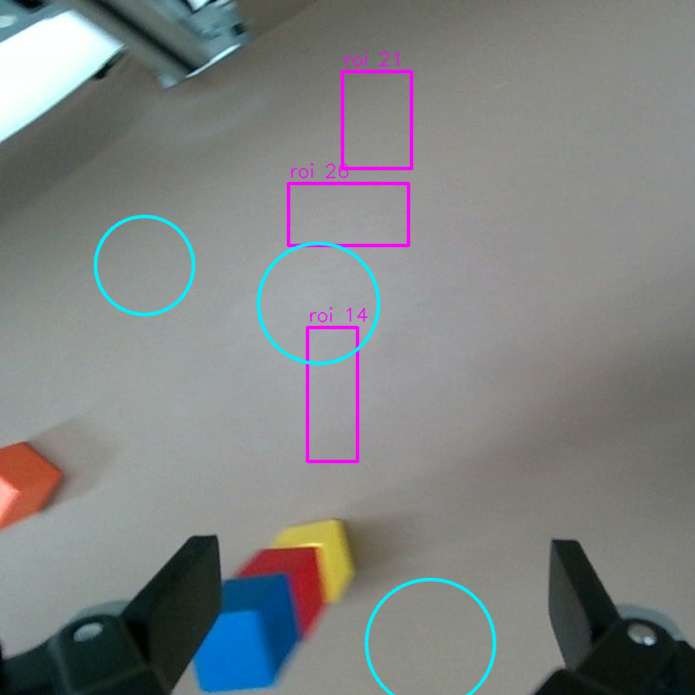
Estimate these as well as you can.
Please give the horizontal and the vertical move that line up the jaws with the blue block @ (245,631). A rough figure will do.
Left by 4 in, down by 5 in

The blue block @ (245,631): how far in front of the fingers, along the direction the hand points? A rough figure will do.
~6 in

